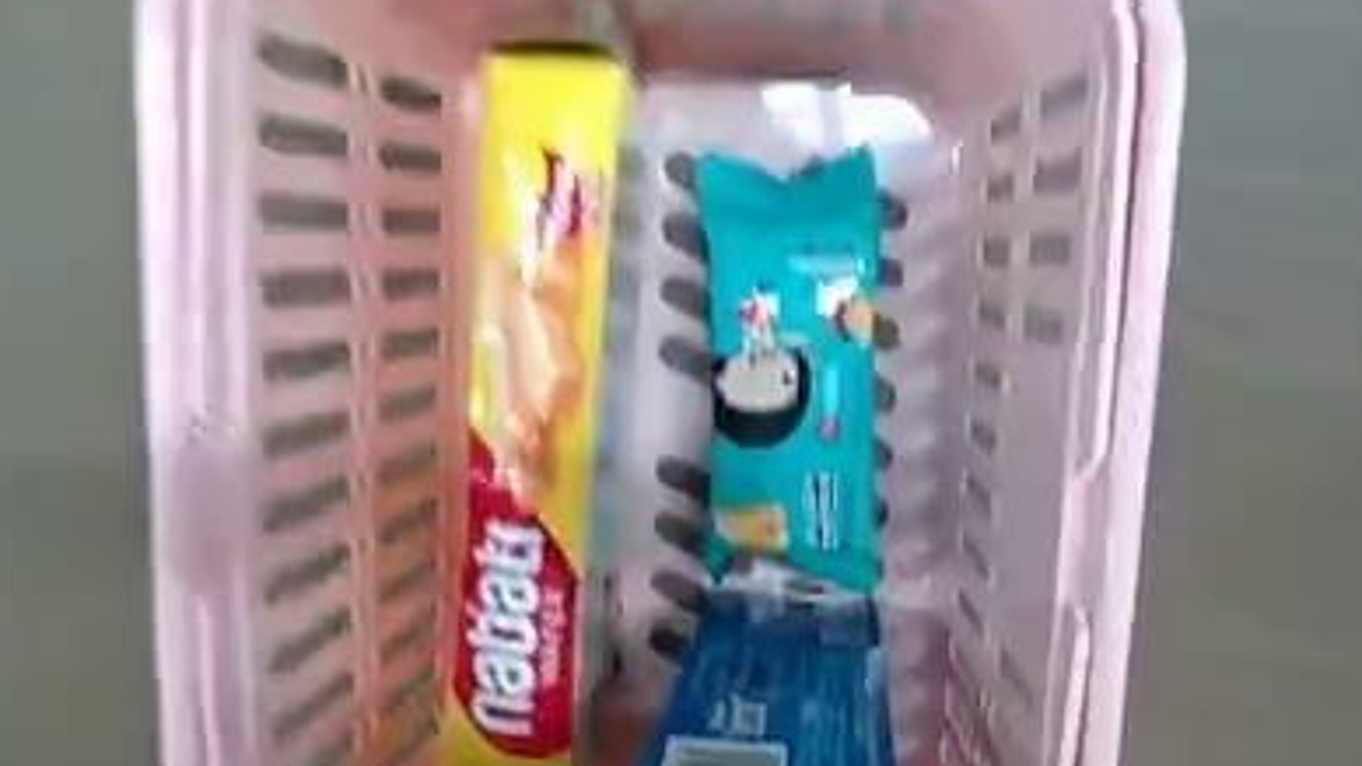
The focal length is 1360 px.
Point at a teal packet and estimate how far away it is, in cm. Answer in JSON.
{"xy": [789, 239], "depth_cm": 37.4}
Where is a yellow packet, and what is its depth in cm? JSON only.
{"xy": [551, 99], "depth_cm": 31.0}
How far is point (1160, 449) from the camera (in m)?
0.418
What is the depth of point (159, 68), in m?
0.257
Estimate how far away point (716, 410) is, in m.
0.381
